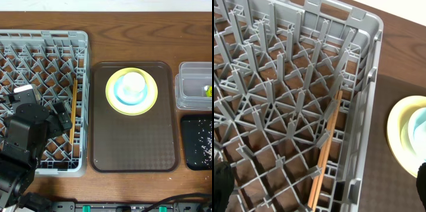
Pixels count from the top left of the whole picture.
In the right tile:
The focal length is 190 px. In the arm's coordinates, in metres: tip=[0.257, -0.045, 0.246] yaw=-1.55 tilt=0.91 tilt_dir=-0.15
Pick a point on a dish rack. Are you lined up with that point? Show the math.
Dish rack: at (369, 76)
Where the gripper would land if it went straight down: (289, 187)
Error right in the picture ≈ 0.120 m
Error up in the picture ≈ 0.181 m
Picture right, in the arm's axes = (cos(yaw), sin(yaw)) = (cos(-1.55), sin(-1.55)) = (0.021, -1.000)
Picture up, in the arm's axes = (-sin(yaw), cos(yaw)) = (1.000, 0.021)
Move = error right × picture right + error up × picture up = 0.120 × (0.021, -1.000) + 0.181 × (1.000, 0.021) = (0.184, -0.116) m
New position = tip + move = (0.257, -0.045) + (0.184, -0.116) = (0.441, -0.161) m
Distance to move = √(0.184² + (-0.116)²) = 0.218 m
Lined up (within 0.02 m)? 0.218 ≥ 0.02, so no
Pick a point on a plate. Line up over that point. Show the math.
Plate: at (394, 127)
Where the gripper would land if it went straight down: (289, 187)
Error right in the picture ≈ 0.201 m
Error up in the picture ≈ 0.116 m
Picture right, in the arm's axes = (cos(yaw), sin(yaw)) = (cos(-1.55), sin(-1.55)) = (0.021, -1.000)
Picture up, in the arm's axes = (-sin(yaw), cos(yaw)) = (1.000, 0.021)
Move = error right × picture right + error up × picture up = 0.201 × (0.021, -1.000) + 0.116 × (1.000, 0.021) = (0.120, -0.199) m
New position = tip + move = (0.257, -0.045) + (0.120, -0.199) = (0.377, -0.244) m
Distance to move = √(0.120² + (-0.199)²) = 0.232 m
Already lined up (within 0.02 m)? 0.232 ≥ 0.02, so no
